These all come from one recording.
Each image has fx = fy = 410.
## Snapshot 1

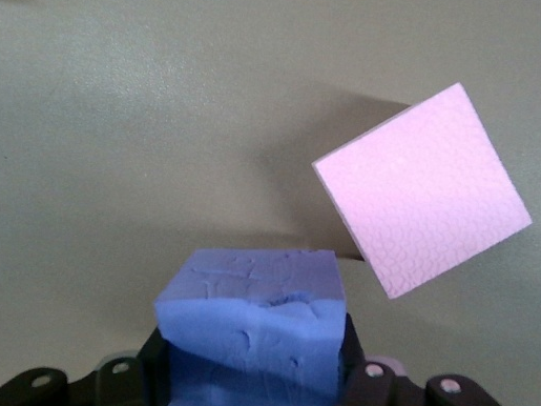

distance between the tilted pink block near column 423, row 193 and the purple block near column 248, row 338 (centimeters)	8.0
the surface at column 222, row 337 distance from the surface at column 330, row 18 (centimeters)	16.0
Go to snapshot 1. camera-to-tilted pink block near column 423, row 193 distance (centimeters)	14.7
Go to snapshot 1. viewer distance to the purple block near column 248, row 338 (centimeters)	13.0
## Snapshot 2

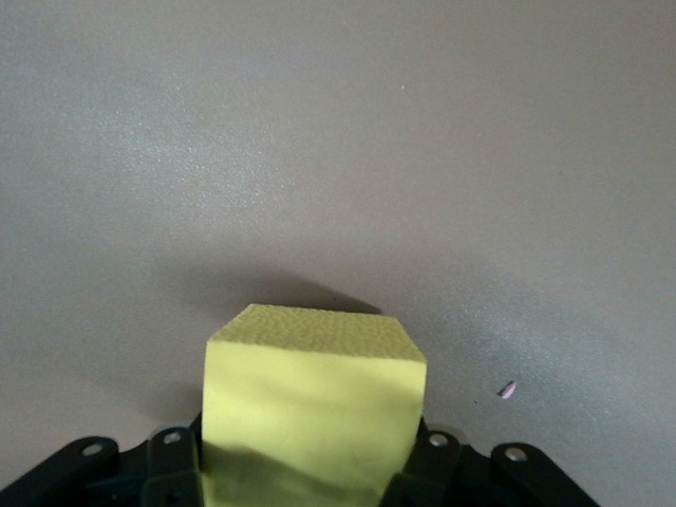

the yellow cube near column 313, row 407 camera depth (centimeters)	11.1
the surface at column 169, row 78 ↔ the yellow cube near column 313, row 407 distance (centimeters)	13.7
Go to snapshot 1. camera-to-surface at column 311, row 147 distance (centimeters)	21.0
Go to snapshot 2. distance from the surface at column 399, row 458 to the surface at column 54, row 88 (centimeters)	18.3
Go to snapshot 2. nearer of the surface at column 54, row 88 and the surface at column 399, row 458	surface at column 399, row 458
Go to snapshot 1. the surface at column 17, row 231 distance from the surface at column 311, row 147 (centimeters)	16.6
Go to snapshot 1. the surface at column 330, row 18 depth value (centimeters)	20.2
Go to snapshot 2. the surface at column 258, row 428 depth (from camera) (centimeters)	11.1
